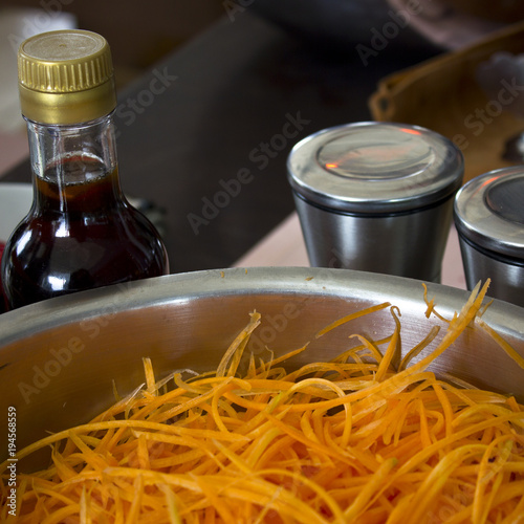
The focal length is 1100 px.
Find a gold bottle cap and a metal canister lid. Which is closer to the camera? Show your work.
Gold bottle cap: at (65, 77), depth ≈ 33.3 cm
Metal canister lid: at (375, 168), depth ≈ 41.7 cm
Comparison: 33.3 < 41.7
Closer to the camera: gold bottle cap
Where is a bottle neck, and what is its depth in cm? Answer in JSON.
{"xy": [72, 161], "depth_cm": 36.3}
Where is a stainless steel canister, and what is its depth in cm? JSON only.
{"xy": [375, 197], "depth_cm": 39.7}
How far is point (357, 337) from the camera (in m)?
0.371
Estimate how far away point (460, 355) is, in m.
0.361
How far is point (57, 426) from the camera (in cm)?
36.7
